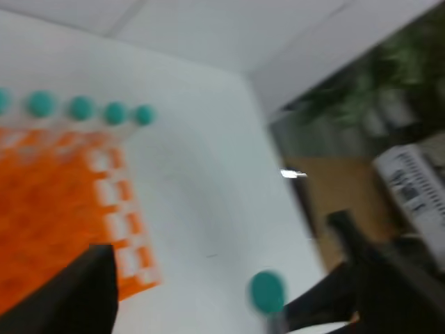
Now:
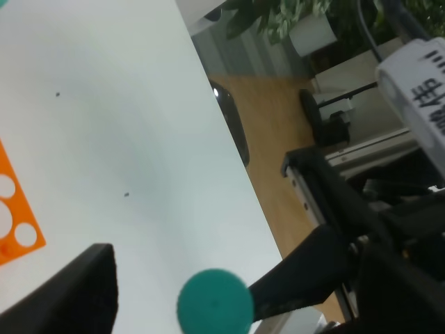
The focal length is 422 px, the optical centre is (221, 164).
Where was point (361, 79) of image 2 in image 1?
out of view
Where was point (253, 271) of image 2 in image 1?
out of view
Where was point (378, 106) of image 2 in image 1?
out of view
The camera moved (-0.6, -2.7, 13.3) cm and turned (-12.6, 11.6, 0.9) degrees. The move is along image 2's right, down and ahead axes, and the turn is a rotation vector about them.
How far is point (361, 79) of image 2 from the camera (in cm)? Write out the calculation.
Match in image 1: out of view, so can't triangulate
Estimated depth ≈ 464.0 cm
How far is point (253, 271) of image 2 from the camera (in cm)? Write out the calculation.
Match in image 1: out of view, so can't triangulate
Estimated depth ≈ 68.8 cm
